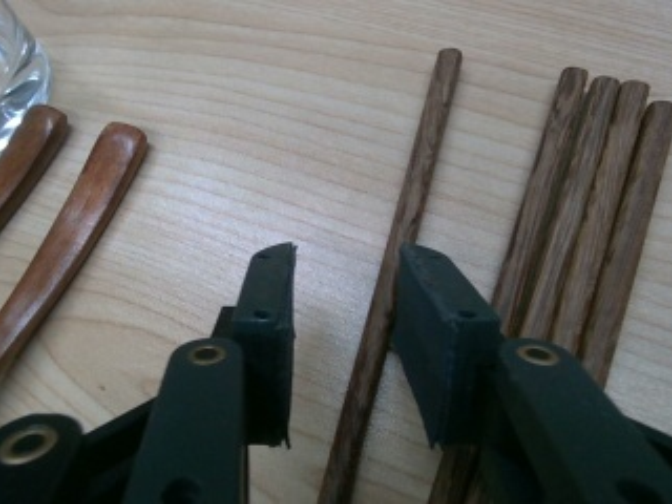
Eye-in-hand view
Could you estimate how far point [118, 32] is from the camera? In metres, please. approximately 0.17 m
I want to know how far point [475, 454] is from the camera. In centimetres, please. approximately 10 cm
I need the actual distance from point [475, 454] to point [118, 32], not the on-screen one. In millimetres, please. approximately 184 mm
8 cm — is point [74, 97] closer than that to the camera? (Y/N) N
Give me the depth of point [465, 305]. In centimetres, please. approximately 7 cm
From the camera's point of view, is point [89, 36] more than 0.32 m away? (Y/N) N
